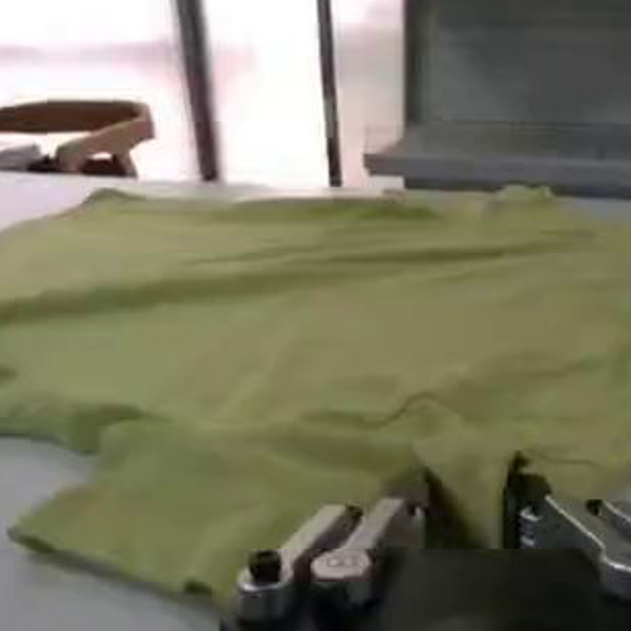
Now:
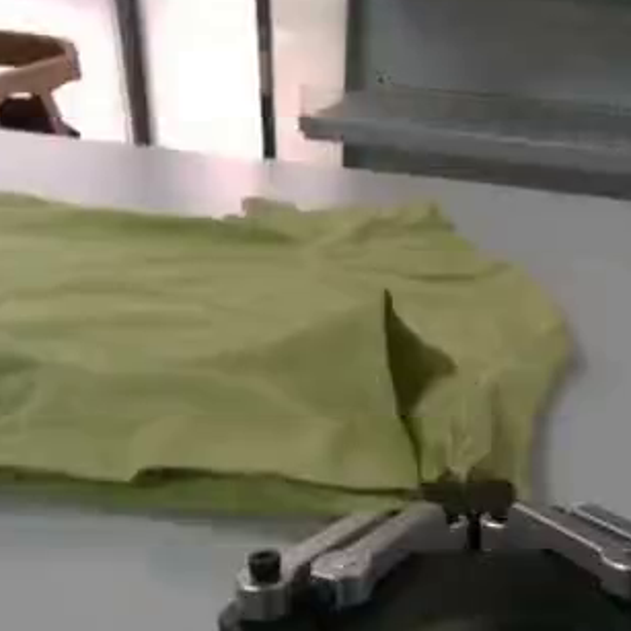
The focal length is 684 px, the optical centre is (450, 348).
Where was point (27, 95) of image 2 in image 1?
[107, 156]
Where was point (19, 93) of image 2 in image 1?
[100, 154]
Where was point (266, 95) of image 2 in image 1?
[331, 139]
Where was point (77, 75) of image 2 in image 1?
[151, 134]
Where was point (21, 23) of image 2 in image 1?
[102, 92]
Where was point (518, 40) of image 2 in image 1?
[575, 68]
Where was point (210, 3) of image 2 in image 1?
[274, 57]
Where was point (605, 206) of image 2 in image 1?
out of view
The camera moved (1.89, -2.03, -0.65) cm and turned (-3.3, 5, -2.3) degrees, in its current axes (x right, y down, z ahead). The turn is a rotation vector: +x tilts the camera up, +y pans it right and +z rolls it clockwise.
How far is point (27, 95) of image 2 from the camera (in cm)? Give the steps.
Match in image 1: (107, 156)
Lens distortion: small
Corrected for the turn = (107, 156) rotated by (3.3, -5, 2.3) degrees = (31, 86)
Shift in y = 86 − 95 = -9 px, too small to triangulate
Depth ≈ 152.8 cm
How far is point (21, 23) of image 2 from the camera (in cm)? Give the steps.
Match in image 1: (102, 92)
Lens distortion: small
Corrected for the turn = (102, 92) rotated by (3.3, -5, 2.3) degrees = (25, 15)
Shift in y = 15 − 23 = -8 px, too small to triangulate
Depth ≈ 185.6 cm
